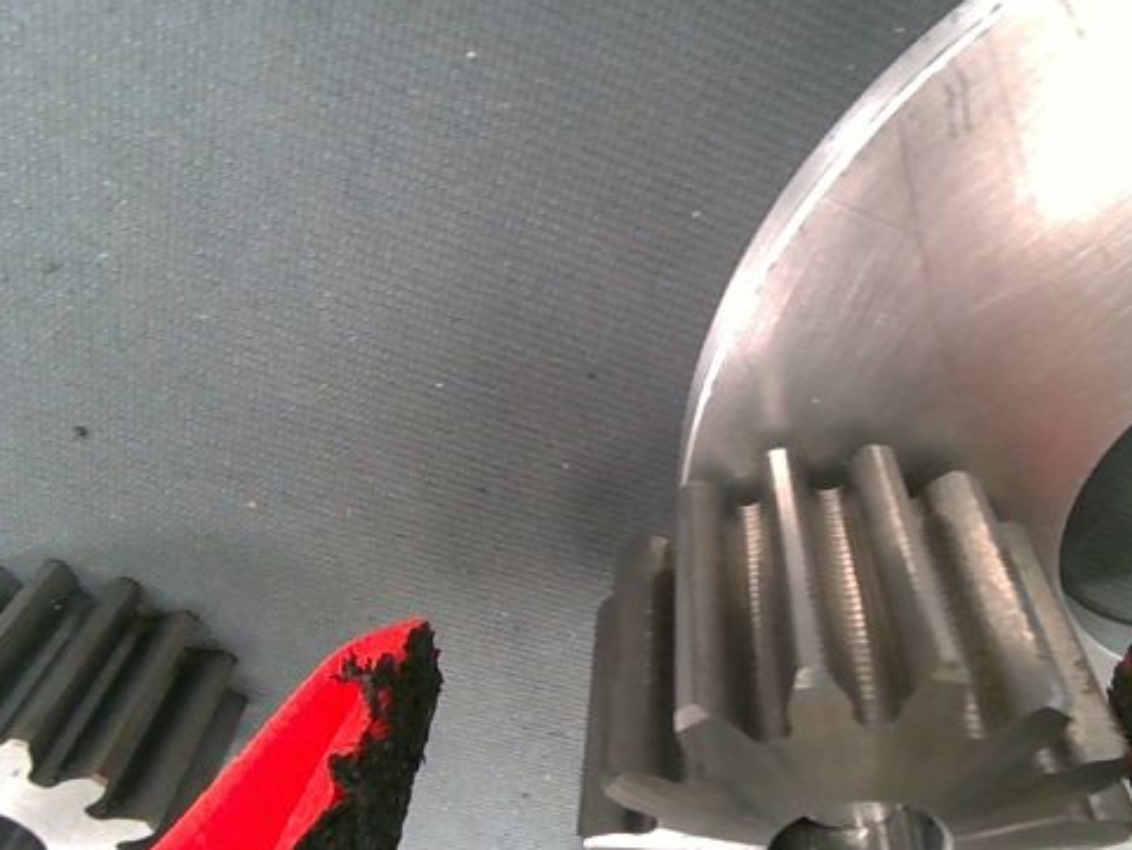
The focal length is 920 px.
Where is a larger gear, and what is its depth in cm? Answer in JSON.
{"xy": [853, 752], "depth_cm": 7.3}
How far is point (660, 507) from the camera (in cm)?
11.3
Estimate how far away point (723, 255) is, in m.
0.094
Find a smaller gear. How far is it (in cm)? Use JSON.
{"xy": [78, 721], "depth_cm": 10.7}
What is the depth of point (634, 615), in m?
0.089
